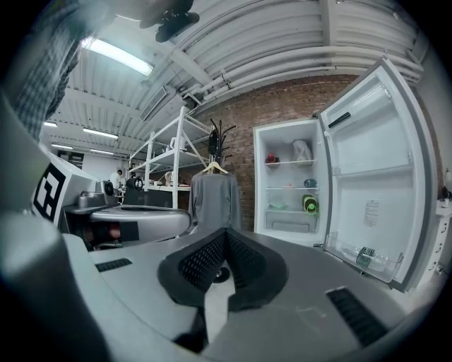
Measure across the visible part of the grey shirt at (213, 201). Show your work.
True size ≈ 48.6 cm
Edge pixels: (189, 202), (240, 200)
Apparent size = √((240 − 189)² + (202 − 200)²) = 51 px
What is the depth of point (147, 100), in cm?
178.9
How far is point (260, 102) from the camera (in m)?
1.313
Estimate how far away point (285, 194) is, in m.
0.975
